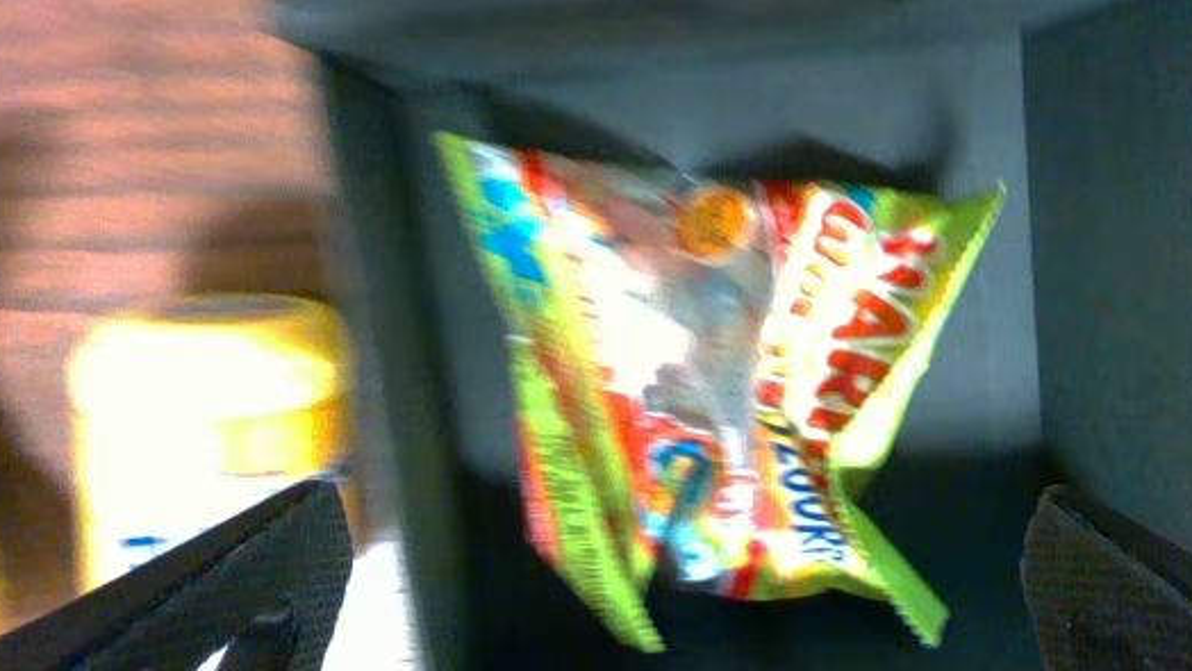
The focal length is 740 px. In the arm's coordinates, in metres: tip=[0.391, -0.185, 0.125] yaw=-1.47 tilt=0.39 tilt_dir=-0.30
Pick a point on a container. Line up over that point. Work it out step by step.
Container: pixel (208, 374)
Spot straight below the gripper: (615, 348)
Error right in the image ≈ -0.092 m
Error up in the image ≈ 0.001 m
Image right, in the arm's axes = (cos(yaw), sin(yaw)) = (cos(-1.47), sin(-1.47)) = (0.101, -0.995)
Image up, in the arm's axes = (-sin(yaw), cos(yaw)) = (0.995, 0.101)
Move = error right × image right + error up × image up = -0.092 × (0.101, -0.995) + 0.001 × (0.995, 0.101) = (-0.008, 0.092) m
Target = tip + move = (0.391, -0.185) + (-0.008, 0.092) = (0.383, -0.093) m
Distance to move = √((-0.008)² + 0.092²) = 0.092 m
Lined up to begin with (within 0.02 m)? 0.092 ≥ 0.02, so no
